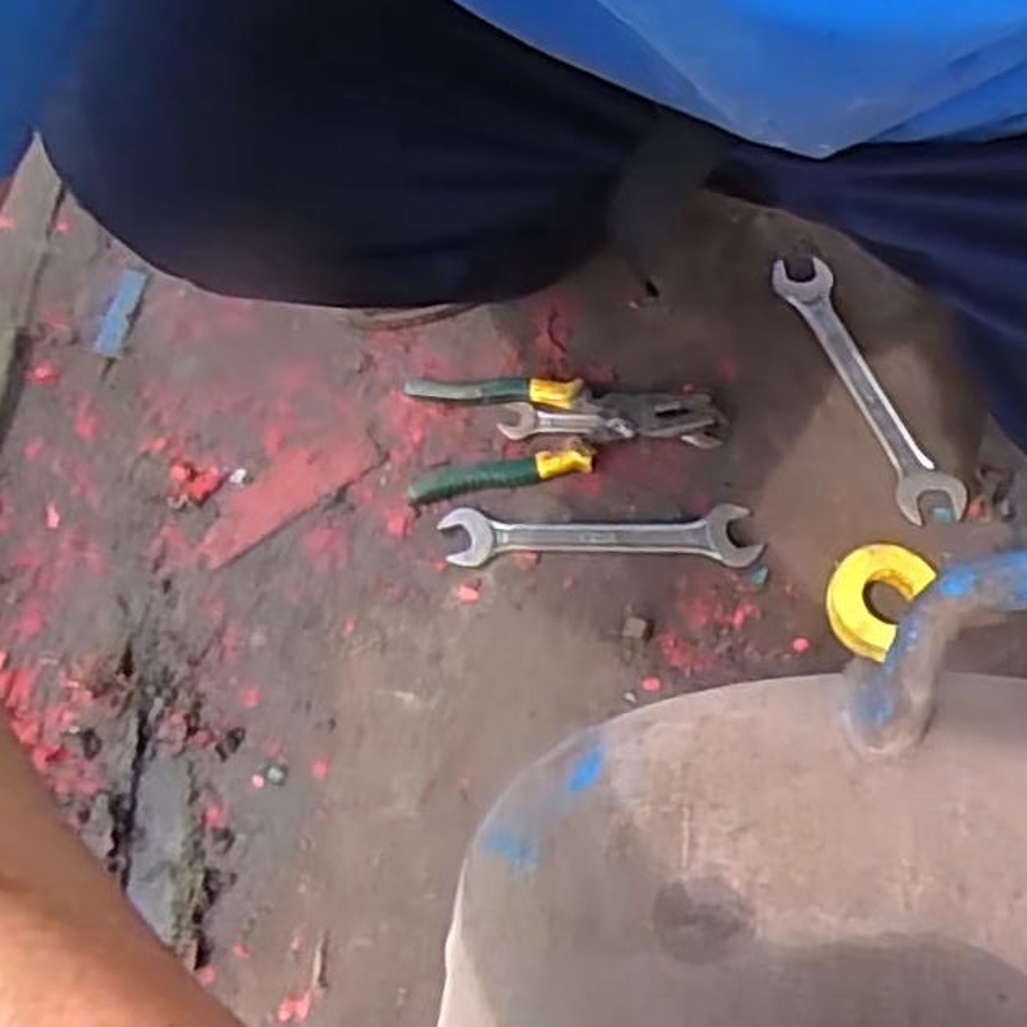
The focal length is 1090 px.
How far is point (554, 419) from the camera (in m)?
0.686
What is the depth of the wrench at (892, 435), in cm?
74.4
